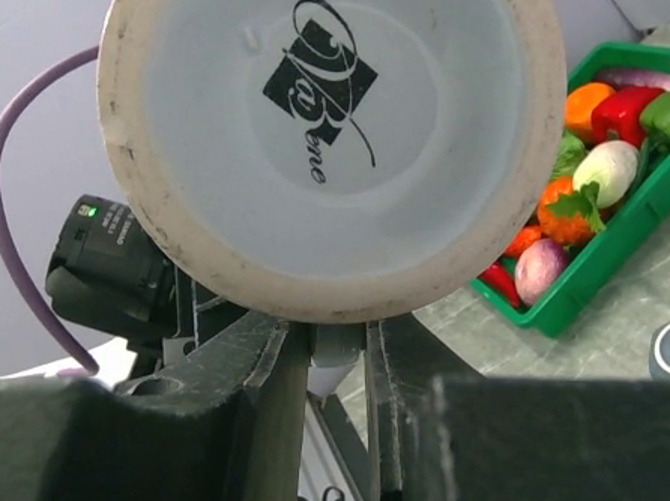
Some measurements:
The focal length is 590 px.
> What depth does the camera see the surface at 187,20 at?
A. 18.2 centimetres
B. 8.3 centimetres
B. 8.3 centimetres
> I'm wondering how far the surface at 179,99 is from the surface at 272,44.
1.6 centimetres
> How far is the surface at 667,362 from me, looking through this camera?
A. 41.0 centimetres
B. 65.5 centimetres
A. 41.0 centimetres
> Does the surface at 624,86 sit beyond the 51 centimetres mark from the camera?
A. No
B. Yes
B. Yes
